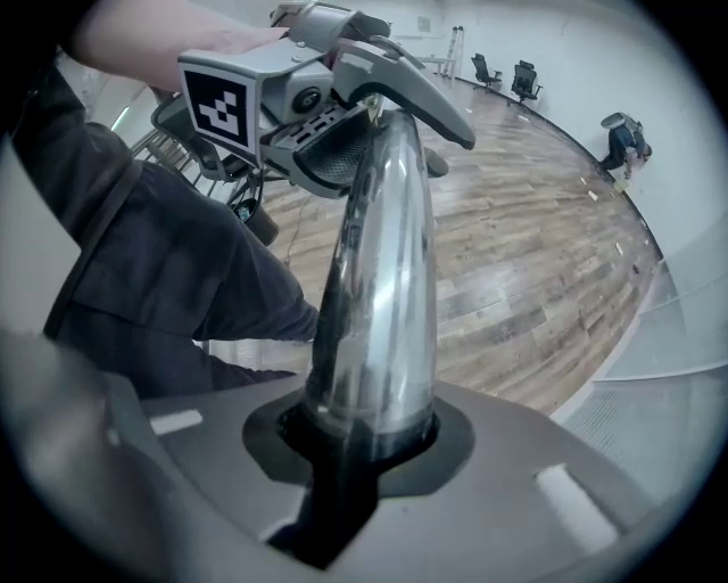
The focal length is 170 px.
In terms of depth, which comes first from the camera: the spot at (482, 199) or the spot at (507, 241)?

spot at (507, 241)

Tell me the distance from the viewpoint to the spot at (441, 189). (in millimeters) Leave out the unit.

1058

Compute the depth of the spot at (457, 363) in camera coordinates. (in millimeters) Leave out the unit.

679

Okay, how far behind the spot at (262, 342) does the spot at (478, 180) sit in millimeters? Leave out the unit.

253

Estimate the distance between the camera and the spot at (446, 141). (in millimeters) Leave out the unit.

1314

